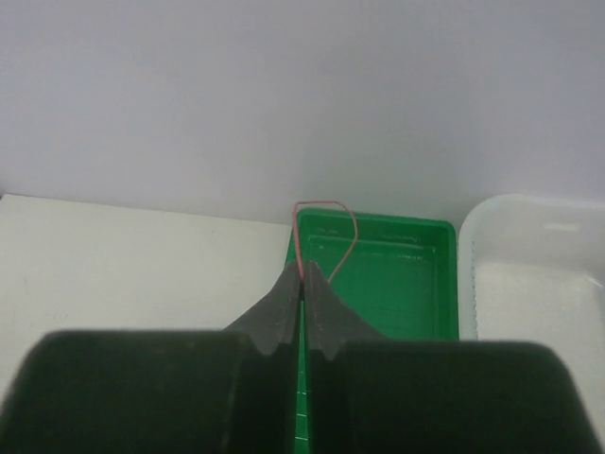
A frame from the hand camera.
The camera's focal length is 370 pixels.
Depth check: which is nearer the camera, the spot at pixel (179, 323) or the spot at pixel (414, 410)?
The spot at pixel (414, 410).
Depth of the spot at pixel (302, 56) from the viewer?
14.8 in.
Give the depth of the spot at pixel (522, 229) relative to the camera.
20.4 in.
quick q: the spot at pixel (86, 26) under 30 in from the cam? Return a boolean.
True
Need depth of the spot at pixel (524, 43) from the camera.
12.8 in.
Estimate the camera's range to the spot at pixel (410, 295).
22.6 in.
